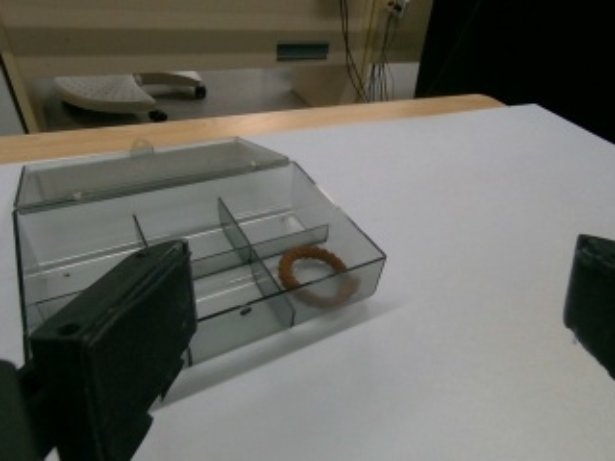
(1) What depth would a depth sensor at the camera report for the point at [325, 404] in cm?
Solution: 21.7 centimetres.
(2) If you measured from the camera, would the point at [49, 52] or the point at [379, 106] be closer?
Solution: The point at [379, 106].
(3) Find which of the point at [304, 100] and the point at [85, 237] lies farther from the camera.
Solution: The point at [304, 100].
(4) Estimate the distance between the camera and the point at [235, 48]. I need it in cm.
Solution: 141.3 centimetres.
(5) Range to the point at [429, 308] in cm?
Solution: 27.7 centimetres.
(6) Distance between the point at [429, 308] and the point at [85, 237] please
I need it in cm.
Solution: 23.0 centimetres.
